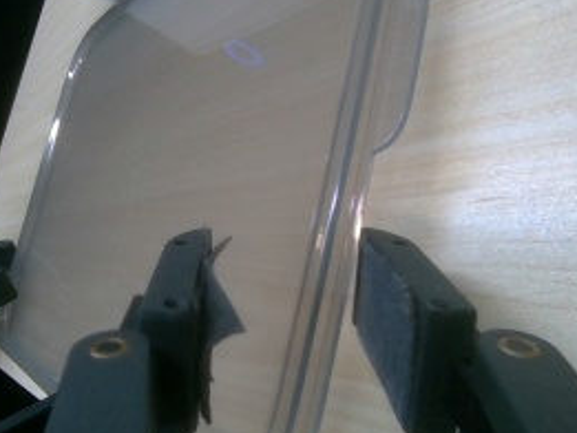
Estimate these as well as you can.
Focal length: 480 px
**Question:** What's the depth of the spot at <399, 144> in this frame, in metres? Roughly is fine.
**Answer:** About 0.13 m

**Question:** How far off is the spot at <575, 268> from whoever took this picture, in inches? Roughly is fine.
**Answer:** About 4 in

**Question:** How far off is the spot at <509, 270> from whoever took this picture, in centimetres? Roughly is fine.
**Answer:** About 11 cm

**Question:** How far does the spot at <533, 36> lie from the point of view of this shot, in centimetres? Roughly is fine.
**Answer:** About 12 cm

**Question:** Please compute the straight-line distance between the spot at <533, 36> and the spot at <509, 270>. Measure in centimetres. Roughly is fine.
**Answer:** About 6 cm

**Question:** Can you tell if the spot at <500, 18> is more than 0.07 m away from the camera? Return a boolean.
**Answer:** True

